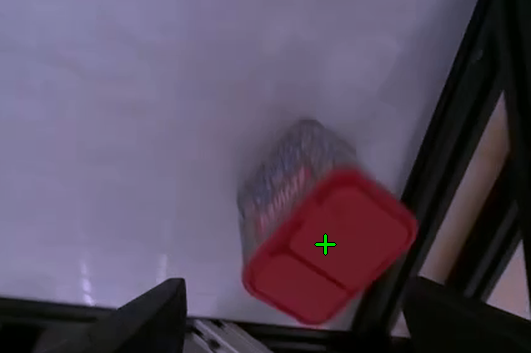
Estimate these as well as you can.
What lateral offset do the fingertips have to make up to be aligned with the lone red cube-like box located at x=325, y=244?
1.3 cm right.
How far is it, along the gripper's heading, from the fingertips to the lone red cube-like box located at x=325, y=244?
4.5 cm.
